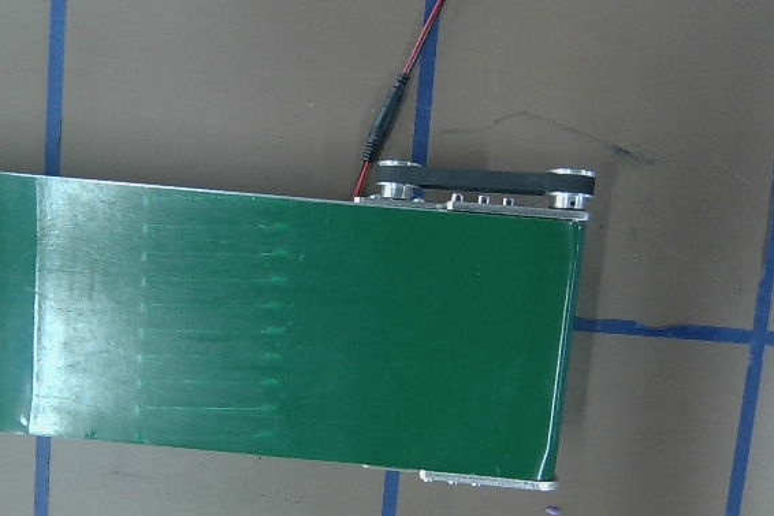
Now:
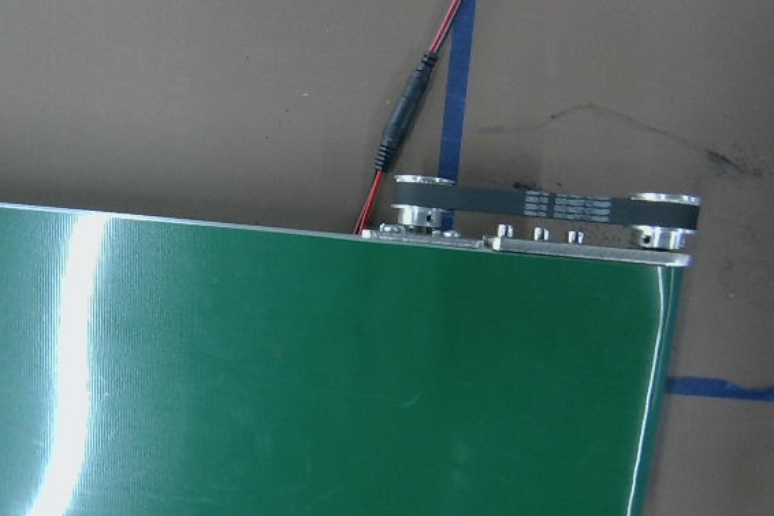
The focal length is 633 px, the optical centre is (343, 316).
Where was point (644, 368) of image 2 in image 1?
[559, 297]
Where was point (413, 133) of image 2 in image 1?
[392, 133]
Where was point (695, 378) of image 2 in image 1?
[611, 320]
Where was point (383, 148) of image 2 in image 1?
[370, 144]
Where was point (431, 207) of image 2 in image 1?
[405, 183]
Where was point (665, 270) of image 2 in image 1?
[571, 223]
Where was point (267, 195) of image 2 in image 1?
[281, 180]
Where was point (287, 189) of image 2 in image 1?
[297, 176]
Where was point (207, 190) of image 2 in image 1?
[235, 177]
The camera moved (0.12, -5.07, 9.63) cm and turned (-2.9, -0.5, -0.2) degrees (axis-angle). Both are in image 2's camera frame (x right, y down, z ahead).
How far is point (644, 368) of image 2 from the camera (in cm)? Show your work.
Same point in image 1: (559, 297)
Lens distortion: small
With the camera's turn undone = (559, 297) rotated by (2.9, 0.5, 0.2) degrees = (566, 266)
Disparity in y = 266 − 368 = -102 px
Pixels from centre = 266 − 316 = -50 px
Depth = (focal length × move down − pixels from centre × move ahead) / disparity = (633 × (-5.07) − (-50) × 9.63) / (-102) = (-3209.31 − (-481.5)) / (-102) = -2727.81 / (-102) = 26.7 cm
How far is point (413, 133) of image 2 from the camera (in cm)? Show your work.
Same point in image 1: (392, 133)
Lens distortion: small
With the camera's turn undone = (392, 133) rotated by (2.9, 0.5, 0.2) degrees = (399, 98)
Disparity in y = 98 − 133 = -35 px
Pixels from centre = 98 − 316 = -218 px
Depth = (focal length × move down − pixels from centre × move ahead) / disparity = (633 × (-5.07) − (-218) × 9.63) / (-35) = (-3209.31 − (-2099.34)) / (-35) = -1109.97 / (-35) = 31.7 cm
